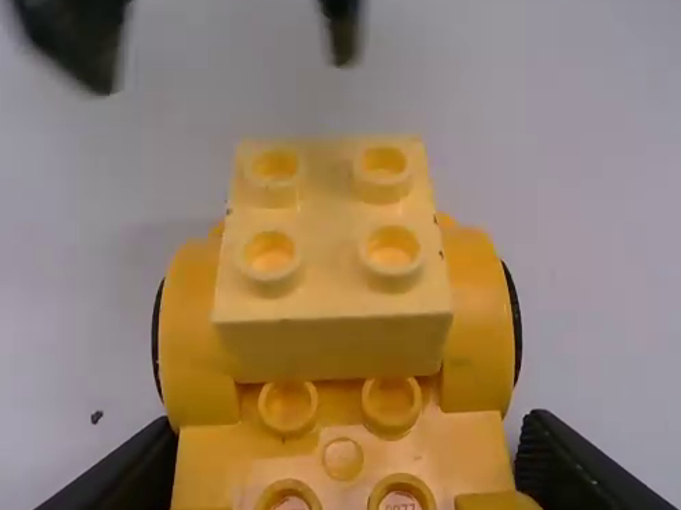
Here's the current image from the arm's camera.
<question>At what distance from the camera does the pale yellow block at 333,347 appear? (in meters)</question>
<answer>0.076 m</answer>
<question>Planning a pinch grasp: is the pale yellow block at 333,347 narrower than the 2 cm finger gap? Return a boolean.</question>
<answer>false</answer>
